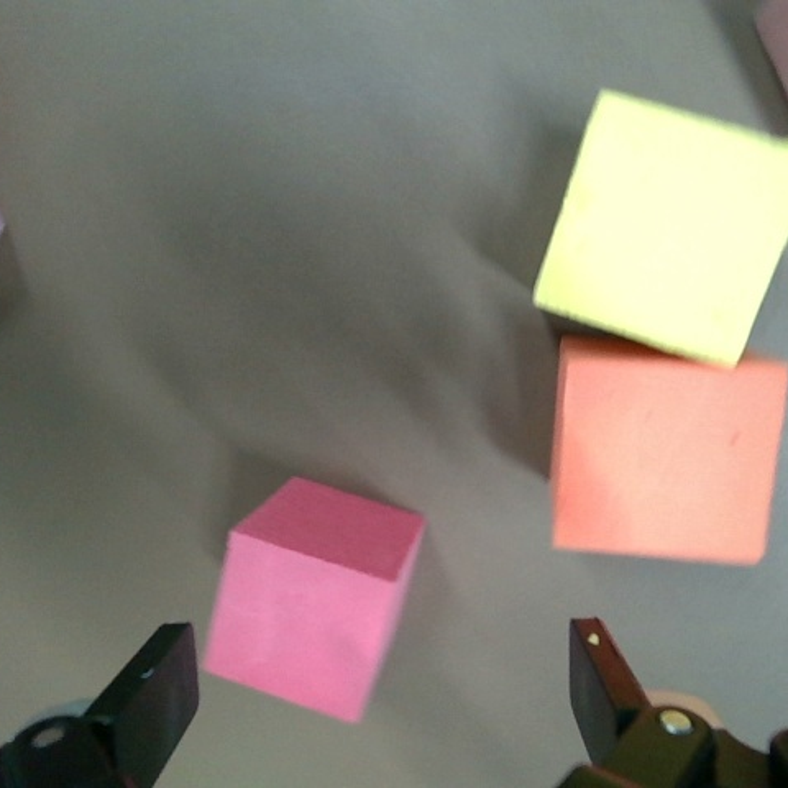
Out of the cube at (x=682, y=201) and the lilac-pink block at (x=317, y=570), the one positioned closer to the gripper's fingertips is the lilac-pink block.
To reach the lilac-pink block at (x=317, y=570), the orange block at (x=664, y=439) would have to move horizontally in the image, toward the left.
The way the cube at (x=682, y=201) must go, vertically in the frame, to land at the orange block at (x=664, y=439) is down.
